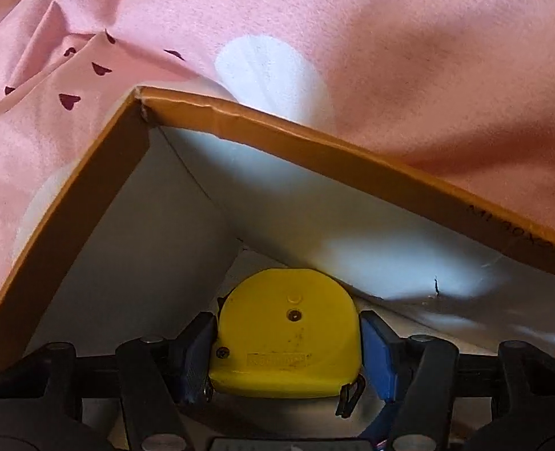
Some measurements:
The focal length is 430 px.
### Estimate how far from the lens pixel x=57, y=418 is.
About 6.3 cm from the camera.

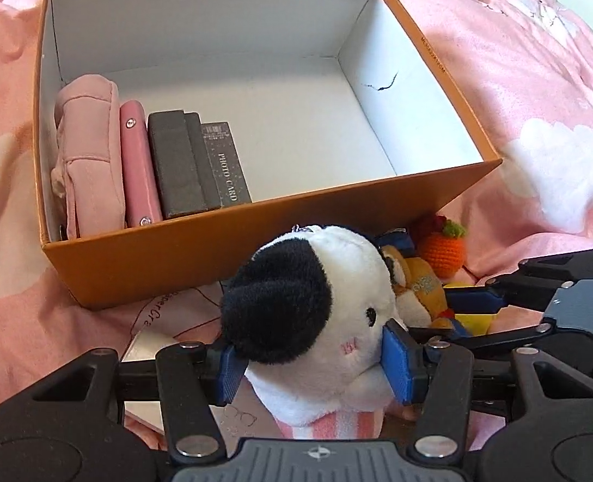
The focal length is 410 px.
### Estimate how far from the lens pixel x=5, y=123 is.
About 22.4 cm from the camera.

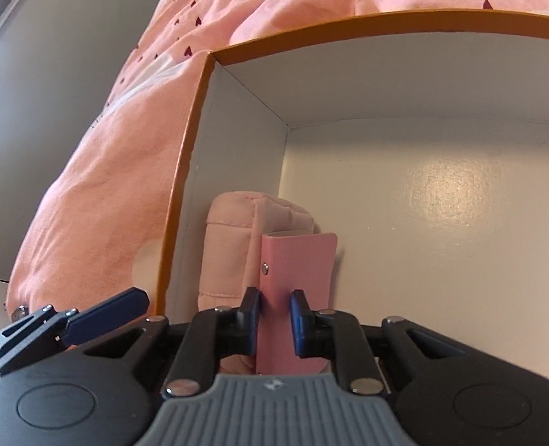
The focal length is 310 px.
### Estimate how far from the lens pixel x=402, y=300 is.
About 20.5 cm from the camera.

